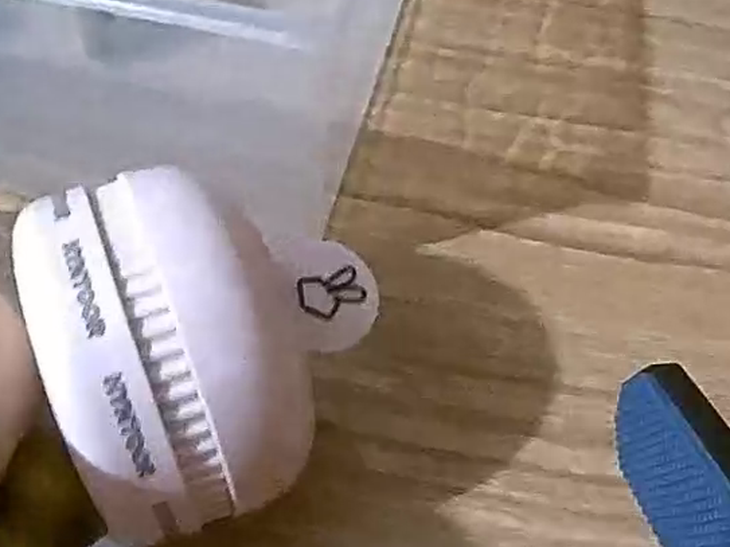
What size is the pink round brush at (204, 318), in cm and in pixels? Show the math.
Actual size ~ 5.5 cm
Edges: (159, 169), (261, 506)
Size in the image = sqrt((261 - 159)**2 + (506 - 169)**2) = 352 px
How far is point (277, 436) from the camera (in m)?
0.119
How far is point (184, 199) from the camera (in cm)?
12.4
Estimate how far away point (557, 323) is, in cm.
17.4
